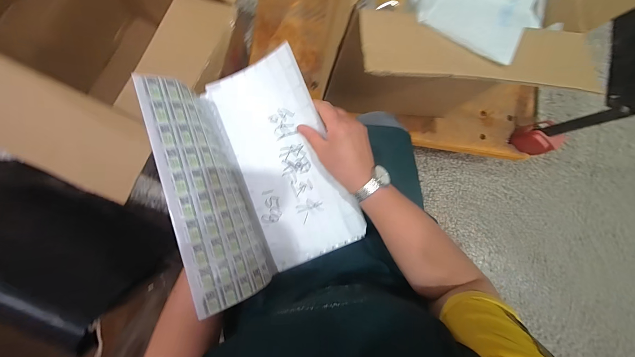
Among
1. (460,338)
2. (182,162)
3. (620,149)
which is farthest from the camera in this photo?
(620,149)

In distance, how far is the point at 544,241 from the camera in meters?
1.004

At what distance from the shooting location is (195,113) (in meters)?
0.337

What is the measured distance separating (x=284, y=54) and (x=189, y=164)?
187 mm

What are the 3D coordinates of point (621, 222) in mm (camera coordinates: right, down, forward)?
(1200, 175, 1057)

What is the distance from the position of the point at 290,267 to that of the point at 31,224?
0.453 metres

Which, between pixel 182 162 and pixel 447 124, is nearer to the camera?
pixel 182 162

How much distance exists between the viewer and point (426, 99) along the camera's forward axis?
0.717 m

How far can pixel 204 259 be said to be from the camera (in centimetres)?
30.4

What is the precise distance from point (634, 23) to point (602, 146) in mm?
714

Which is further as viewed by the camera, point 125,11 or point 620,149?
point 620,149

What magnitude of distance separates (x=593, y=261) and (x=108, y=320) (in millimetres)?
1501

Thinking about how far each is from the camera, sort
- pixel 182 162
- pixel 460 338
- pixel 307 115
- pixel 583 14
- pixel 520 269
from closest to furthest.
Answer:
1. pixel 460 338
2. pixel 182 162
3. pixel 307 115
4. pixel 583 14
5. pixel 520 269

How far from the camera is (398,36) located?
0.417m

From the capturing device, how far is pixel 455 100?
748 millimetres

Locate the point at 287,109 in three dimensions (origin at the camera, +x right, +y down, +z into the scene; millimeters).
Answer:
(-44, -100, 385)

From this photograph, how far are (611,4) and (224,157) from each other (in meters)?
0.608

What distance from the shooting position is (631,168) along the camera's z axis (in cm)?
109.5

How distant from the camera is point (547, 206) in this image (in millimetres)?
1014

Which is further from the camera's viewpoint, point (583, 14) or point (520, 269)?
point (520, 269)

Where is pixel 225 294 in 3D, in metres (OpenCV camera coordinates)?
(-0.108, 0.135, 0.313)

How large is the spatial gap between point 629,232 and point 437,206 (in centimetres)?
82.5

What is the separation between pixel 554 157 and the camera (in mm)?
1045
